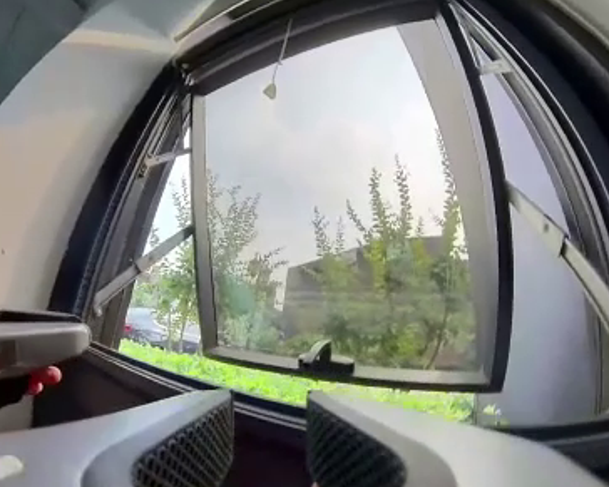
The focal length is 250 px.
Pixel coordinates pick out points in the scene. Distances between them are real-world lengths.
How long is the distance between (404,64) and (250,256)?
1.844ft

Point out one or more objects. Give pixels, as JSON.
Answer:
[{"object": "thin pull cord", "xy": [275, 66]}]

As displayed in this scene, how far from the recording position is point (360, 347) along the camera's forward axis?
509mm

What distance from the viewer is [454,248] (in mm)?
451

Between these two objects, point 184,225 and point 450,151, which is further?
point 184,225

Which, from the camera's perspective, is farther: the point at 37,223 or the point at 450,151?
the point at 450,151

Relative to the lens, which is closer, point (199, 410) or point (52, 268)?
point (199, 410)

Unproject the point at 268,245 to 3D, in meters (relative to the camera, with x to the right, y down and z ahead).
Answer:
(-0.084, 0.004, 0.590)

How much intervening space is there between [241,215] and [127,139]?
320mm

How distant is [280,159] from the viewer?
0.58 meters

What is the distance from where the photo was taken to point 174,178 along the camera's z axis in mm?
606

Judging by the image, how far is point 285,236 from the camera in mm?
575

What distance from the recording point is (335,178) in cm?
53.9

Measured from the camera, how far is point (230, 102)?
641 millimetres

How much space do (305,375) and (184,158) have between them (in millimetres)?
628

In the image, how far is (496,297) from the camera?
38.5 centimetres

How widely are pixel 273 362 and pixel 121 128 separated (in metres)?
0.65

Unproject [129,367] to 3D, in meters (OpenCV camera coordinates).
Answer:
(-0.199, 0.141, 0.228)
